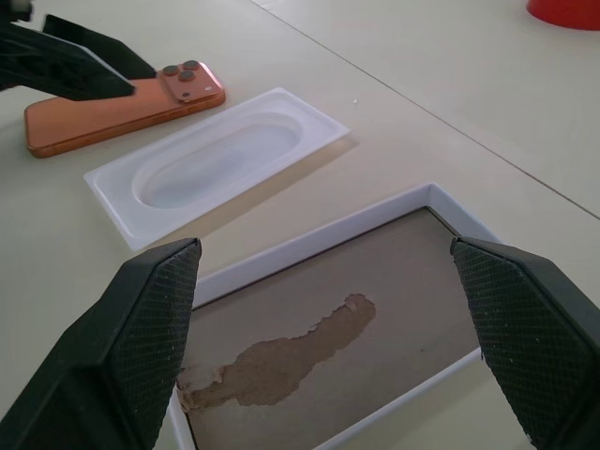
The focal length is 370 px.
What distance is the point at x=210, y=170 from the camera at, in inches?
about 10.7 in
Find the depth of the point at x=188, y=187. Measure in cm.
about 26.0 cm
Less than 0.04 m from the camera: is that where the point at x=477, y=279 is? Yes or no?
no
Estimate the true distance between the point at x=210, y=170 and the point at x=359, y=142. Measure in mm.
about 115 mm
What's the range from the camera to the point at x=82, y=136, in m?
about 0.287 m
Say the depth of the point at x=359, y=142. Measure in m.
about 0.284 m
